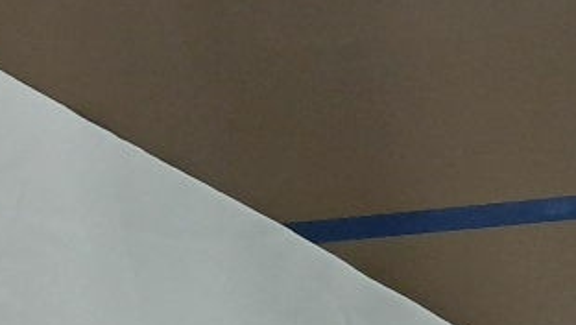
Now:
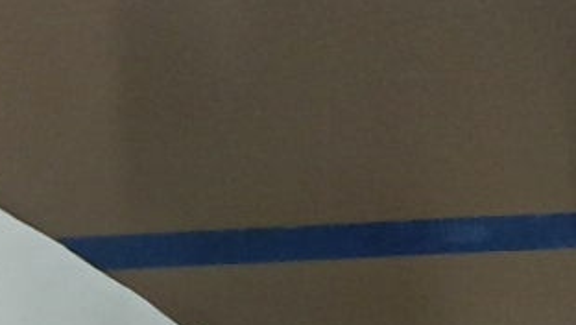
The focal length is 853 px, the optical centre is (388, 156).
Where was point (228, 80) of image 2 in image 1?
[393, 114]
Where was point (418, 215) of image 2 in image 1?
[523, 197]
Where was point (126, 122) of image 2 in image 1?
[327, 145]
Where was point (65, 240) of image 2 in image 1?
[289, 224]
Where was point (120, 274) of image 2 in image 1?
[327, 244]
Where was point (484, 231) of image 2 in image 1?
[568, 206]
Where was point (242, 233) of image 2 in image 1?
[407, 214]
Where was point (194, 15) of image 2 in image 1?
[370, 73]
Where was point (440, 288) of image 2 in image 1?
[540, 245]
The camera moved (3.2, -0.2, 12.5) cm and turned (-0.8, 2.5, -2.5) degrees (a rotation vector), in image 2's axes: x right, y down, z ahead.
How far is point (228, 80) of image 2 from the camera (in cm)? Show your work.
Match in image 1: (393, 114)
Lens distortion: small
Corrected for the turn = (393, 114) rotated by (0.8, -2.5, 2.5) degrees = (358, 101)
Shift in x = 358 − 228 = 130 px
Pixels from centre = 358 − 388 = -30 px
Depth = (focal length × move right − pixels from centre × move ahead) ÷ shift = (853 × 3.2 − (-30) × 12.5) ÷ 130 = (2729.6 − (-375)) ÷ 130 = 3104.6 ÷ 130 = 23.9 cm
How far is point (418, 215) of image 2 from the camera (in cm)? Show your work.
Match in image 1: (523, 197)
Lens distortion: small
Corrected for the turn = (523, 197) rotated by (0.8, -2.5, 2.5) degrees = (483, 190)
Shift in x = 483 − 418 = 65 px
Pixels from centre = 483 − 388 = 95 px
Depth = (focal length × move right − pixels from centre × move ahead) ÷ shift = (853 × 3.2 − 95 × 12.5) ÷ 65 = (2729.6 − 1187.5) ÷ 65 = 1542.1 ÷ 65 = 23.7 cm
